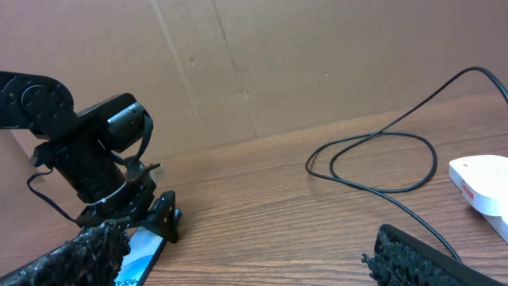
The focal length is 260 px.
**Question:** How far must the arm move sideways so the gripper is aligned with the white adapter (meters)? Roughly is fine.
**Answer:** Right: 0.25 metres

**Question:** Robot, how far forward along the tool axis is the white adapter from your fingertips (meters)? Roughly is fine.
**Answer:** 0.18 metres

